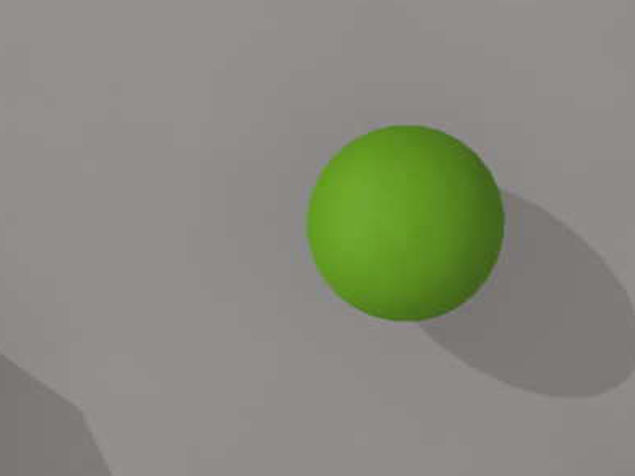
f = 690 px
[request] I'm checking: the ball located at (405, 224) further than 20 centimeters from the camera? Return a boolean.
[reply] False
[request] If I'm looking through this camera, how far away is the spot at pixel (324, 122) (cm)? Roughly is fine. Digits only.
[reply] 16
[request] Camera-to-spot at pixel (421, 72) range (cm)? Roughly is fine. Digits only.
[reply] 15
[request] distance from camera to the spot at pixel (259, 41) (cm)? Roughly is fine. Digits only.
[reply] 16
